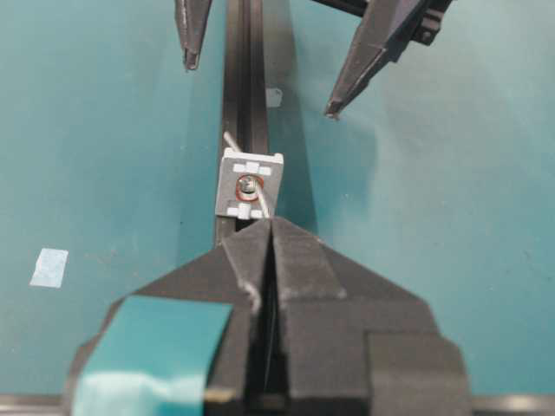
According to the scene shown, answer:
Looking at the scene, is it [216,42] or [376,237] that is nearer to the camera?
[376,237]

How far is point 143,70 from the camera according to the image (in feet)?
1.011

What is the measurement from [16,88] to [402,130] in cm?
20.2

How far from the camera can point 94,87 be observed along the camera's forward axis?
0.290m

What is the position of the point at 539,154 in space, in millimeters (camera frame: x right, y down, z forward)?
(150, -35, 318)

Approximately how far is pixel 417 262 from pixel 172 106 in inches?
5.72

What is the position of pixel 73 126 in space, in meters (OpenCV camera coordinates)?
(-0.095, -0.042, 0.266)

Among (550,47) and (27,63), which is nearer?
(27,63)

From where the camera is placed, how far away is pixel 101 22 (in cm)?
33.4

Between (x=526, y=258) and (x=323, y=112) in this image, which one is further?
(x=323, y=112)

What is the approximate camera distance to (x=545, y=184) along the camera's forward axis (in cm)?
29.9

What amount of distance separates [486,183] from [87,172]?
0.197 metres

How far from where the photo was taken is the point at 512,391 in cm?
20.8

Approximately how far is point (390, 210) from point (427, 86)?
0.121 metres

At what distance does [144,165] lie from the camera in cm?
25.7

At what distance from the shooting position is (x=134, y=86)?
29.7 centimetres

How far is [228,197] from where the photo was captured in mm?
186

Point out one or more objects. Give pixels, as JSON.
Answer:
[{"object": "wire", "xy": [262, 199]}]
